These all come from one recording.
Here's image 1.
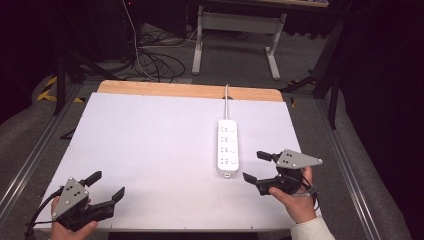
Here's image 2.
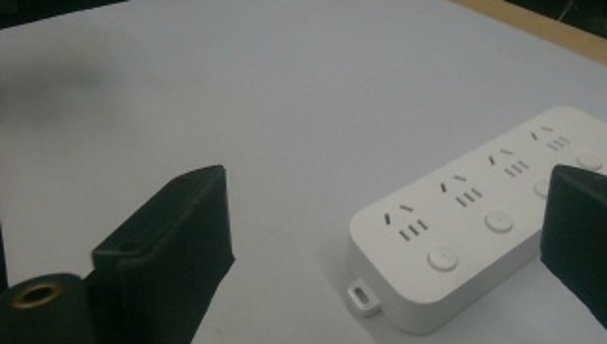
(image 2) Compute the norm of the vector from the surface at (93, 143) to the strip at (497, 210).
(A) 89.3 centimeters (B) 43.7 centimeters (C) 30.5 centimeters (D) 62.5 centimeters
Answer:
(C) 30.5 centimeters
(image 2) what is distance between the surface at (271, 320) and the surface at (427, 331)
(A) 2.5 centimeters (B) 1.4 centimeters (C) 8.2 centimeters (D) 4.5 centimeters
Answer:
(C) 8.2 centimeters
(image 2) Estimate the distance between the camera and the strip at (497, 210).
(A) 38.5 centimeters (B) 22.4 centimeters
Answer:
(B) 22.4 centimeters
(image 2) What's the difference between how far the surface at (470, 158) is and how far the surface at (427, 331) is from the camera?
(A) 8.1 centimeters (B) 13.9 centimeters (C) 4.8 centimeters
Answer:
(C) 4.8 centimeters
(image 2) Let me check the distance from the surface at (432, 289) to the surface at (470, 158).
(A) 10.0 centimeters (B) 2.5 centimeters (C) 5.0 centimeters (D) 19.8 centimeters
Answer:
(A) 10.0 centimeters
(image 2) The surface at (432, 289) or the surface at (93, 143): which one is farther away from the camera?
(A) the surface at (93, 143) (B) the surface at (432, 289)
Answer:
(A) the surface at (93, 143)
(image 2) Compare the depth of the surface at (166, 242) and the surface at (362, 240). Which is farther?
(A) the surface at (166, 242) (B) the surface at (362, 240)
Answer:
(B) the surface at (362, 240)
